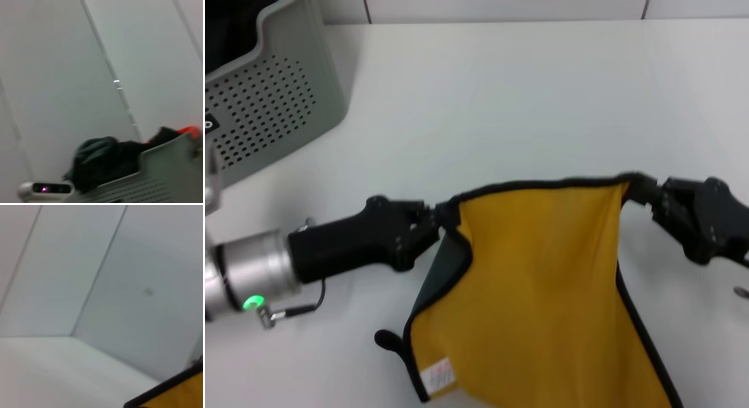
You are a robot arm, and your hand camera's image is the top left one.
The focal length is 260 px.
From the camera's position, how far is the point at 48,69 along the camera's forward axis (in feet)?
2.986

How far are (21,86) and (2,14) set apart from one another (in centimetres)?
26.7

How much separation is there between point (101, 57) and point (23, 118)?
38.0 centimetres

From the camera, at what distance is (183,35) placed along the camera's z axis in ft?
2.250

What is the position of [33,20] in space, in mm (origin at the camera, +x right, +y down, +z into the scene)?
(-246, -293, 937)

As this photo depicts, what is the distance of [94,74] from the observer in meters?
0.974

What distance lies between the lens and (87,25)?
3.353 ft

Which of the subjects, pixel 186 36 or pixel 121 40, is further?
pixel 121 40

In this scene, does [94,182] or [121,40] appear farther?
[121,40]

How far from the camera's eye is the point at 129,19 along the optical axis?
0.840 metres

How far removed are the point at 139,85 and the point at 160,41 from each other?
0.191 m

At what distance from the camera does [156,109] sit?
2.826 ft

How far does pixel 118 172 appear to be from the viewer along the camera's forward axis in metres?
0.552

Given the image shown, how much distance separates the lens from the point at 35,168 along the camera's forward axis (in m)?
0.800

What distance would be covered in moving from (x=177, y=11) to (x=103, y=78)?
0.389m

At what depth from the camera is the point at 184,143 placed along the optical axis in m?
0.594

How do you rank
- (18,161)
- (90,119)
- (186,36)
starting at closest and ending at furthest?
(186,36) < (18,161) < (90,119)

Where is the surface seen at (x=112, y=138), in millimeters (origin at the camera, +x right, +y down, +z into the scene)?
(31, 107, 739)

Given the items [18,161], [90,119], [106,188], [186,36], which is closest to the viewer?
[106,188]

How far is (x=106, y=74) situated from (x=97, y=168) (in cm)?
47.6

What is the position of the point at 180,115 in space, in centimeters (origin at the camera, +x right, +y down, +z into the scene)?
(24.1, 4.2, 77.5)

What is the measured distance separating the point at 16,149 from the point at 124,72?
0.457 m

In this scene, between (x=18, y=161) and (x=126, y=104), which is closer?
(x=18, y=161)
